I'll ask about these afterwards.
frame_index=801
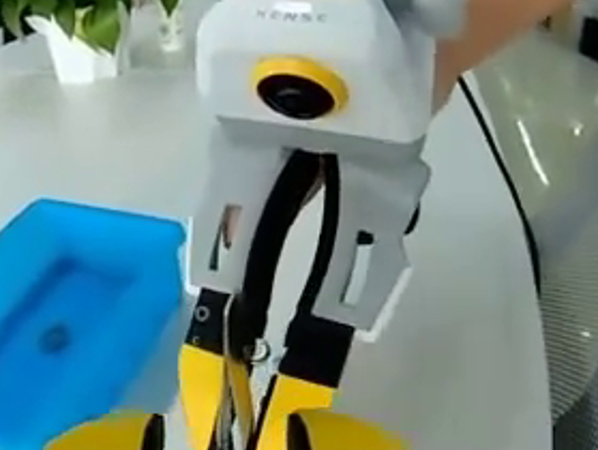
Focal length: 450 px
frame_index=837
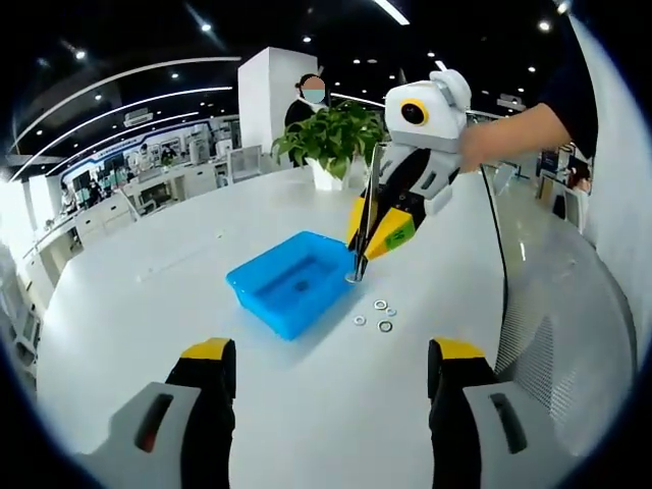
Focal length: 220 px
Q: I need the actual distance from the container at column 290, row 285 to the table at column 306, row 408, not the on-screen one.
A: Measured point to point, the container at column 290, row 285 and the table at column 306, row 408 are 0.191 m apart.
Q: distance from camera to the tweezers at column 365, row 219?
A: The camera is separated from the tweezers at column 365, row 219 by 0.183 m.
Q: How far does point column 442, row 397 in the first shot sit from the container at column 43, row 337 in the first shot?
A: A straight line from the container at column 43, row 337 in the first shot to point column 442, row 397 in the first shot would be 0.239 m long.
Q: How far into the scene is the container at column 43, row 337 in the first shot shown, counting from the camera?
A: The camera is separated from the container at column 43, row 337 in the first shot shown by 0.243 m.
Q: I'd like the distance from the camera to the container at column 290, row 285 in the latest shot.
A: The range from the camera to the container at column 290, row 285 in the latest shot is 0.324 m.
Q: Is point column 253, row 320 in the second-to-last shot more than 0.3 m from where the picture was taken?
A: No.
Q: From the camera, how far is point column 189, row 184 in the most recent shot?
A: The z-distance from the camera to point column 189, row 184 in the most recent shot is 2.116 m.
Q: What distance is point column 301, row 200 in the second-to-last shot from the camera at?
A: Measured from the camera, point column 301, row 200 in the second-to-last shot is 0.178 m away.
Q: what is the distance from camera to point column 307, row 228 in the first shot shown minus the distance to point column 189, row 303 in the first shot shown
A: Point column 307, row 228 in the first shot shown is more remote from the camera than point column 189, row 303 in the first shot shown by 0.067 m.
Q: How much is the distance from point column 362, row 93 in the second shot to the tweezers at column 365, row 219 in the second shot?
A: Going straight from point column 362, row 93 in the second shot to the tweezers at column 365, row 219 in the second shot covers 5.921 m.
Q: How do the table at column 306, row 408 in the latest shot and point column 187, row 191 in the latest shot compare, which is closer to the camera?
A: For the table at column 306, row 408 in the latest shot versus point column 187, row 191 in the latest shot, closer to the camera is the table at column 306, row 408 in the latest shot.
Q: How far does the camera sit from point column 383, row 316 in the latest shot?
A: Relative to the camera, point column 383, row 316 in the latest shot sits at a depth of 0.266 m.
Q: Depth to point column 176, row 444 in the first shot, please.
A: The camera sees point column 176, row 444 in the first shot at a depth of 0.200 m.
